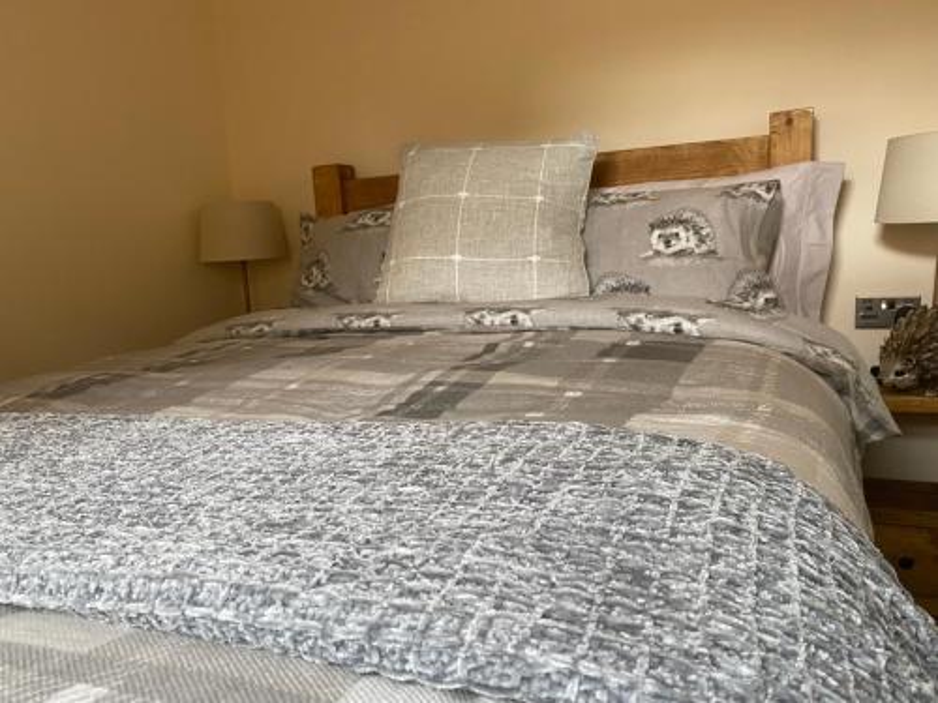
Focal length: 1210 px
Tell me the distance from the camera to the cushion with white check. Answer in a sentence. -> From the viewpoint of this photo, the cushion with white check is 2.7 m away.
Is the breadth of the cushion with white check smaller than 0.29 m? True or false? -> False.
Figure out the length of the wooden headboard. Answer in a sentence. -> Judging from the image, the wooden headboard is about 1.2 m long.
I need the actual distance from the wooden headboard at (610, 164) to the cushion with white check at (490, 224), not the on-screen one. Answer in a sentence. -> The direct distance between the wooden headboard at (610, 164) and the cushion with white check at (490, 224) works out to 0.5 m.
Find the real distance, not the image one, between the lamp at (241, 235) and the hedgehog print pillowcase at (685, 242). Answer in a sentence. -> The distance separating the lamp at (241, 235) and the hedgehog print pillowcase at (685, 242) is roughly 1.3 m.
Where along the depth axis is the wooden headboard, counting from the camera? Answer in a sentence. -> The wooden headboard is at a depth of 3.1 m.
